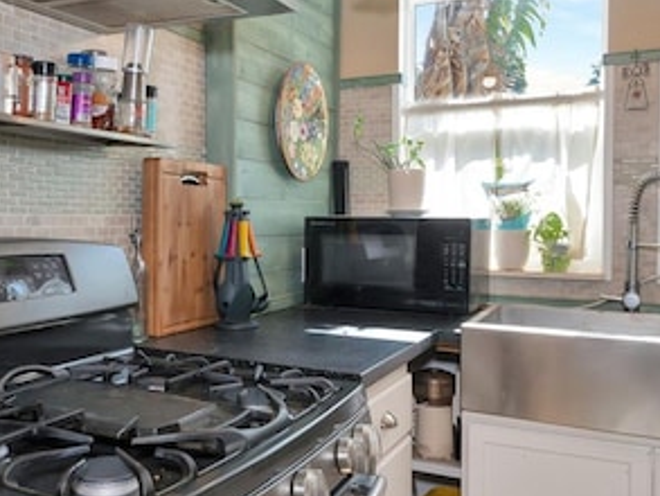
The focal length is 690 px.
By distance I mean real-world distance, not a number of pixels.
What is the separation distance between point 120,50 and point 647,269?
197cm

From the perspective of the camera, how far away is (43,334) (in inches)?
55.7

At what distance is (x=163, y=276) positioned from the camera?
74.3 inches

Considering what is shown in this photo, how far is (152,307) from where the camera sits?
6.16ft

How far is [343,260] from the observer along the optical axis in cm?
262

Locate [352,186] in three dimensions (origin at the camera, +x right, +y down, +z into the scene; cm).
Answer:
(8, -28, 306)

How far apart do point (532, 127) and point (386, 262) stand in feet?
2.74

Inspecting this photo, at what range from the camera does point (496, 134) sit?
9.42ft

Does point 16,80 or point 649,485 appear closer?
point 16,80

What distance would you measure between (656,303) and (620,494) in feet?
2.87

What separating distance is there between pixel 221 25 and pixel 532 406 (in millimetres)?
1472

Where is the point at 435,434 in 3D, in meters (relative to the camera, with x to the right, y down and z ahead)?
(0.31, 0.57, 2.27)

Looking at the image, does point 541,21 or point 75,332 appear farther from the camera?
point 541,21

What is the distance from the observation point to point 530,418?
205cm

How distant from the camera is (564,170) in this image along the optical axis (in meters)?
2.78

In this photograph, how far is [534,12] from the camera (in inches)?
111

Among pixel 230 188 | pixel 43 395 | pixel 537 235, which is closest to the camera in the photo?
pixel 43 395

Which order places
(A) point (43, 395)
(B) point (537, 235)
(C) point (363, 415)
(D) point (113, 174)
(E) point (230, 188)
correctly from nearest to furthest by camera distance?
(A) point (43, 395) < (C) point (363, 415) < (D) point (113, 174) < (E) point (230, 188) < (B) point (537, 235)

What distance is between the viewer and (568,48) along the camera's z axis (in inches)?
109

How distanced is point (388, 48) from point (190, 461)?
2.35 m

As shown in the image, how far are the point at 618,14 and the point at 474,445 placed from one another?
1647mm

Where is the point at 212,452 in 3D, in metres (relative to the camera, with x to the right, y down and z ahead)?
(-0.18, 0.30, 1.03)

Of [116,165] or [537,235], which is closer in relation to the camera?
[116,165]
